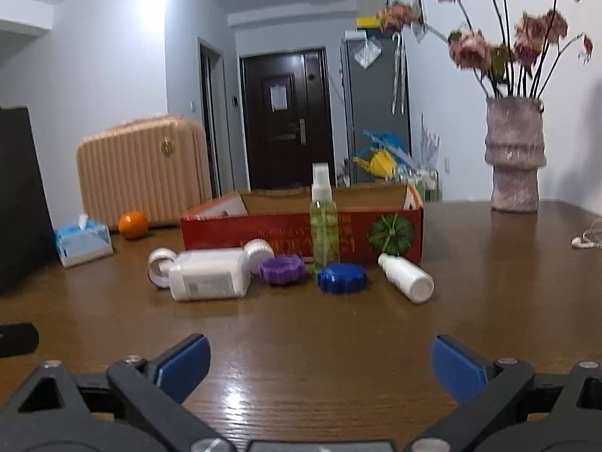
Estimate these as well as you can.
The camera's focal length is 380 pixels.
As the camera sees it, how much left or right, up or down, and forward or back does the small white bottle located at <405, 276> need to travel to get to the green spray bottle located at <323, 219>? (in millimeters) Roughly is fine. Positive means right and up and forward.
-82, +61, +63

Imagine sliding the purple lid located at <282, 270> to where the green spray bottle located at <323, 219> is: how far left/right, up/down and forward/back does it go, by the camera's axes? (in millimeters) Roughly is fine. Count right and up and forward as positive.
+47, +58, +9

Which horizontal direction in the frame leads the red cardboard box located at <272, 230> to the small white bottle located at <405, 276>?
right

Which 3D move takes the green spray bottle located at <323, 219> to the blue lid located at <342, 277>, stated as camera left/right, up/down and forward/back distances? (in millimeters) Roughly is fine. Positive means right and up and forward.
+20, -64, -36

Does the purple lid located at <282, 270> have a width above 93 mm? True or false?
false

